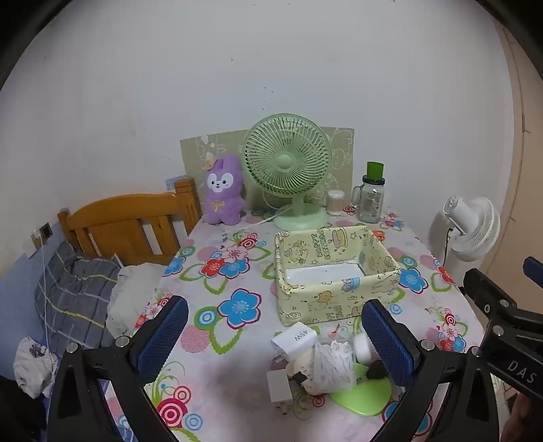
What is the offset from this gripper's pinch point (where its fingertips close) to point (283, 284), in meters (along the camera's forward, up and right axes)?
(0.157, -0.030, 0.014)

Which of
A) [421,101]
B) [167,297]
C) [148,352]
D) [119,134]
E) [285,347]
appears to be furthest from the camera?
[119,134]

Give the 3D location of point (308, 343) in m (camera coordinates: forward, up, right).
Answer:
(0.281, -0.158, 0.053)

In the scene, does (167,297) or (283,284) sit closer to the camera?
(283,284)

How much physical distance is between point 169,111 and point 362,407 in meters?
0.901

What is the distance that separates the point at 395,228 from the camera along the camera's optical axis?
22.63 inches

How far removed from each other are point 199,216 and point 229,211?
0.546ft

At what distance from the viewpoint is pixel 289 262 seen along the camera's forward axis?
44.0cm

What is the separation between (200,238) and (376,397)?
1.931ft

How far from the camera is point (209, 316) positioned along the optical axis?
0.361 metres

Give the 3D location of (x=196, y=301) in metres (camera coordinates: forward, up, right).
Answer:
(0.394, -0.130, -0.157)

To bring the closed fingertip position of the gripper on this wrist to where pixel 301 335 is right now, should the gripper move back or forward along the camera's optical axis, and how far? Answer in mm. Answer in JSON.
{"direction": "forward", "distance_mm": 159}

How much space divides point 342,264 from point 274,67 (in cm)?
61.6

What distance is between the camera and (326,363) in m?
0.240

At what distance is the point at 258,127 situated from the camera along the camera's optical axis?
437mm

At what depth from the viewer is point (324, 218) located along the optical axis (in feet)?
2.088

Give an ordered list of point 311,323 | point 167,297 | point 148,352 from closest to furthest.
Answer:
point 148,352 → point 311,323 → point 167,297

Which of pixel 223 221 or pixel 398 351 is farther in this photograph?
pixel 223 221

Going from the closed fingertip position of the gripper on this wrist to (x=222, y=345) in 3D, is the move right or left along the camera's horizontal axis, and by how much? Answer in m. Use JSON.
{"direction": "left", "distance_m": 0.084}

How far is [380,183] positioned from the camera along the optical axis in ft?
1.780

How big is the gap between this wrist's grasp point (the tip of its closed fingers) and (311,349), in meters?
0.210

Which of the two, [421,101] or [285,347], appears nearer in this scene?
[285,347]

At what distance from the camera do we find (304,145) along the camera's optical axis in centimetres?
43.3

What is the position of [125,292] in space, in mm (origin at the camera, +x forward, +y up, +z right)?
(489, -162, -438)

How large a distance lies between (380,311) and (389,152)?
0.737 metres

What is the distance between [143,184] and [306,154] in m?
0.651

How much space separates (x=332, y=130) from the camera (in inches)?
23.82
